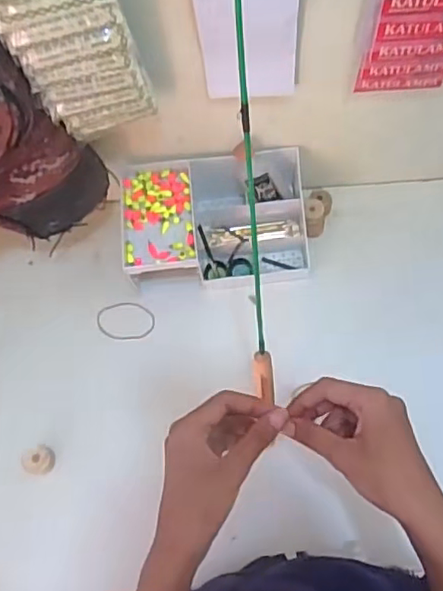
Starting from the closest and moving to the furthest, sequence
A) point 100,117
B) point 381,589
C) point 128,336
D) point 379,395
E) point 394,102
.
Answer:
point 379,395
point 381,589
point 100,117
point 394,102
point 128,336

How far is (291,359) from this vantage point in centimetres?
78.4

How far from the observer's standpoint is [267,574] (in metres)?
0.534

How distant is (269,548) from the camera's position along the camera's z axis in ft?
2.185

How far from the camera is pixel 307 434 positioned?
46.7 cm

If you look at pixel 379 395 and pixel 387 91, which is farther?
pixel 387 91

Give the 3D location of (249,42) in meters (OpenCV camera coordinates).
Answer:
(0.028, -0.247, 0.561)

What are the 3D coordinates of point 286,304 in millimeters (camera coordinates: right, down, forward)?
(89, 11, 793)

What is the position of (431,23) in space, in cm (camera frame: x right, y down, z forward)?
(19.5, -25.3, 52.4)

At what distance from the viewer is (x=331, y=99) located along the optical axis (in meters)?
0.659

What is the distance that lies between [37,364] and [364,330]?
0.426 meters

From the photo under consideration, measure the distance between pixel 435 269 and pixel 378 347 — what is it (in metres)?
0.132

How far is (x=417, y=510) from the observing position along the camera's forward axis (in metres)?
0.411

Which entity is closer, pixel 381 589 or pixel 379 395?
pixel 379 395

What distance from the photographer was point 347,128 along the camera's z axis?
712mm

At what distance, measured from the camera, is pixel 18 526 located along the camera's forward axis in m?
0.710

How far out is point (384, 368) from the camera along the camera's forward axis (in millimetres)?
762

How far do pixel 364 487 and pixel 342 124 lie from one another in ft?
1.464

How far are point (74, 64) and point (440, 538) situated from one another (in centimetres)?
47.5

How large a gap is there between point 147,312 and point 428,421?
38.7 cm

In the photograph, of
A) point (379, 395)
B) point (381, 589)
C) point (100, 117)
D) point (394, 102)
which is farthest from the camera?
point (394, 102)

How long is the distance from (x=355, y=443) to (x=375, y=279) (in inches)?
15.24

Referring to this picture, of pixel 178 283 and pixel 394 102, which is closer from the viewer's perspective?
pixel 394 102
